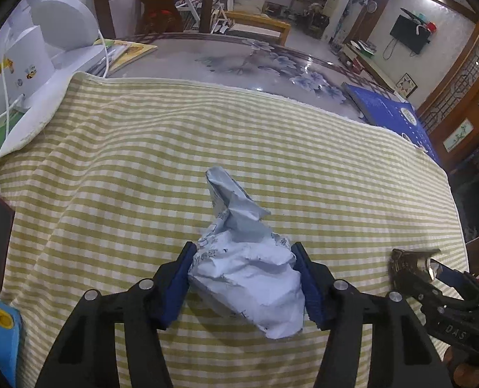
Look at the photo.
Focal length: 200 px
Give the depth of the yellow booklet near (x=130, y=51) relative to the camera. Somewhere near 0.234 m.
Tell me how far it is between the yellow checked cloth near (x=146, y=160) and the yellow booklet near (x=130, y=51). Somewhere around 0.264 m.
depth of the surface at (x=394, y=192) It's 0.188 m away.
How much distance separates the camera from the yellow checked cloth near (x=146, y=160)? Looks like 0.143 m.
